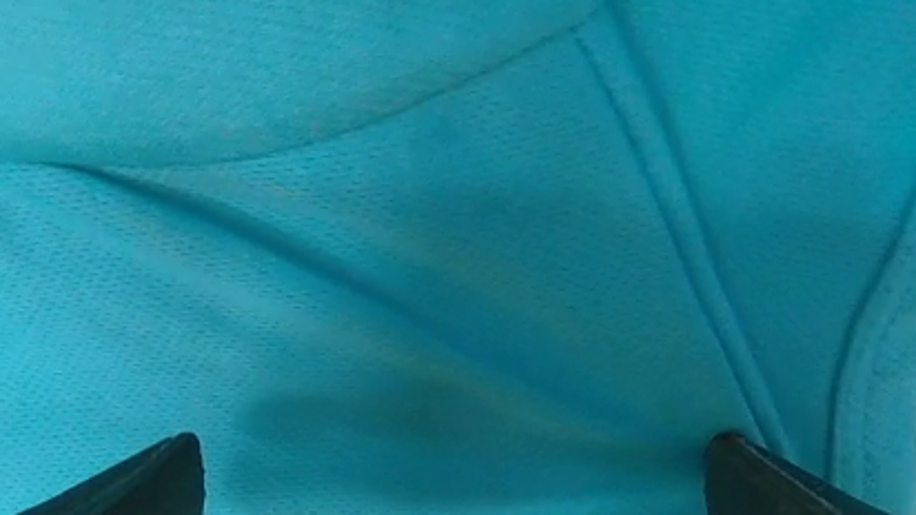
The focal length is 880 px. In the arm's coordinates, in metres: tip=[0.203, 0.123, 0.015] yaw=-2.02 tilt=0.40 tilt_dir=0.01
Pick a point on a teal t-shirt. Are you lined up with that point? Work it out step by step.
Teal t-shirt: pixel (455, 160)
Spot straight below the gripper: (459, 436)
Offset right in the image: about -0.001 m
Offset up in the image: about 0.050 m
Image right, in the arm's axes = (cos(yaw), sin(yaw)) = (cos(-2.02), sin(-2.02)) = (-0.434, -0.901)
Image up, in the arm's axes = (-sin(yaw), cos(yaw)) = (0.901, -0.434)
Move = offset right * image right + offset up * image up = -0.001 * (-0.434, -0.901) + 0.050 * (0.901, -0.434) = (0.045, -0.021) m
Goal = tip + move = (0.203, 0.123) + (0.045, -0.021) = (0.248, 0.102) m
Distance to move = sqrt(0.045^2 + (-0.021)^2) = 0.050 m
Lined up (within 0.02 m)? 0.050 >= 0.02, so no
